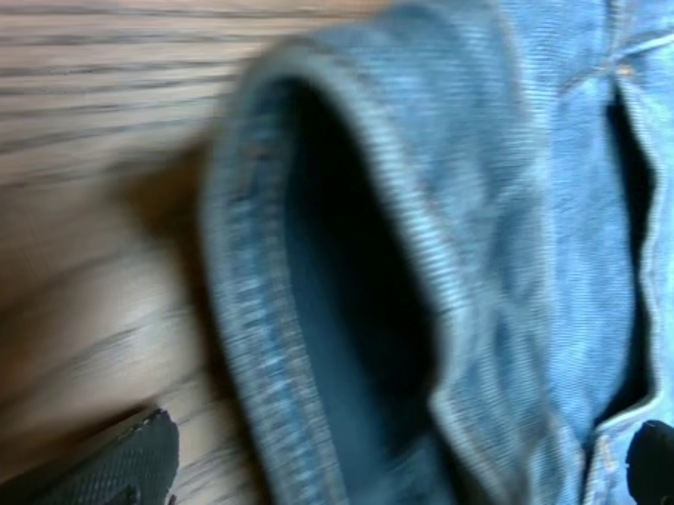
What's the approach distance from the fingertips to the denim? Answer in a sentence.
Ignoring sideways offset, the denim is ahead of the fingertips along the tool axis by 9.5cm.
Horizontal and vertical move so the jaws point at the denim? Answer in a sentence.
To face the denim head-on, the hand should translate 8.3cm to the right and 1.5cm up.
